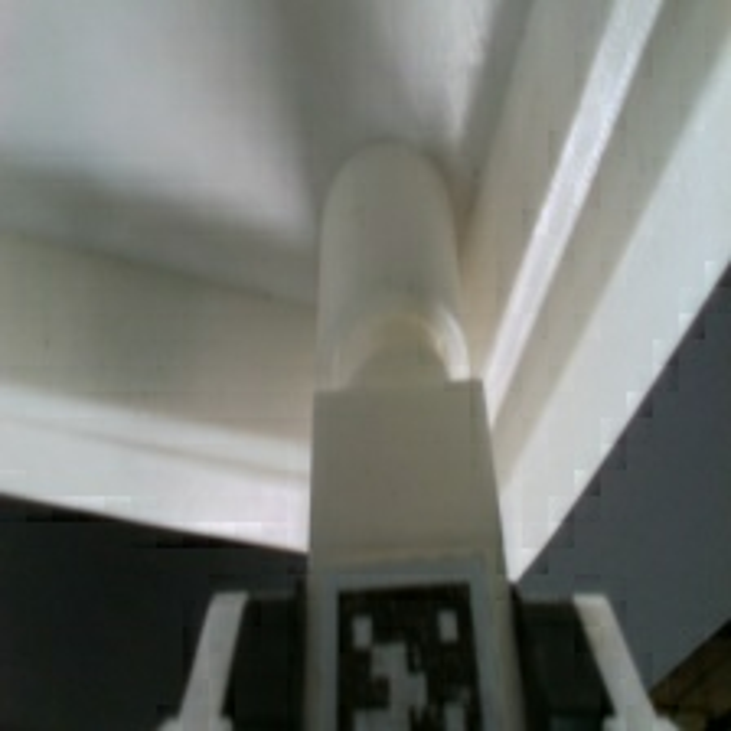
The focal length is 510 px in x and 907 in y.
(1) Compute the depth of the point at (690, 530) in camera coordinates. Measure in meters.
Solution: 0.205 m or so.
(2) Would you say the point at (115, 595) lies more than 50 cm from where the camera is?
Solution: no
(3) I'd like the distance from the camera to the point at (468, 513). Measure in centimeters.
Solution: Roughly 7.6 cm from the viewpoint.
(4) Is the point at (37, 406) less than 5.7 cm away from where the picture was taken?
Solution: no
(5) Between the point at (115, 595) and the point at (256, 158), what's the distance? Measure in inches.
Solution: Roughly 6.1 in in a straight line.
